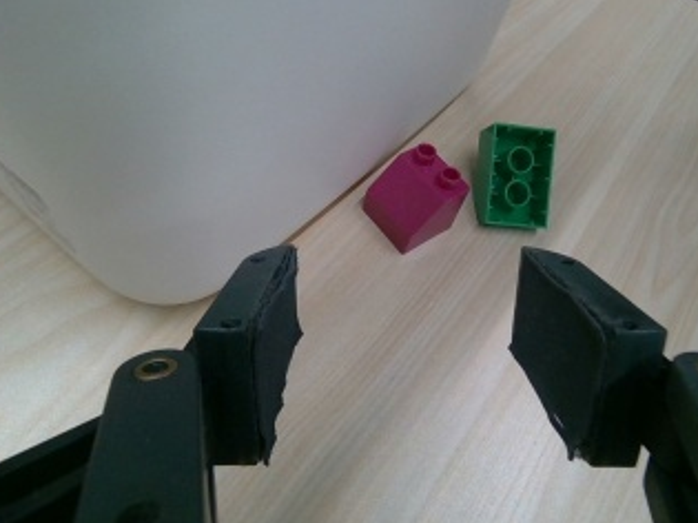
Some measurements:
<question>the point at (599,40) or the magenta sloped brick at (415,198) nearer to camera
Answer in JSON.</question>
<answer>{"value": "magenta sloped brick at (415,198)"}</answer>
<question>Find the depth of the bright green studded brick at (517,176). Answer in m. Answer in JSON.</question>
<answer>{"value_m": 0.229}</answer>
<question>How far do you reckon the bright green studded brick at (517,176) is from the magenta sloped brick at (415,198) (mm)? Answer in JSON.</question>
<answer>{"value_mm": 58}</answer>
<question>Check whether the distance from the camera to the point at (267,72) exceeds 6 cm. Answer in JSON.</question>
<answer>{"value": true}</answer>
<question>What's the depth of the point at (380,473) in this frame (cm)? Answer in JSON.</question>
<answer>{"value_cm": 16.7}</answer>
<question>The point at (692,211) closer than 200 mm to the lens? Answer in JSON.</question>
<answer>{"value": false}</answer>
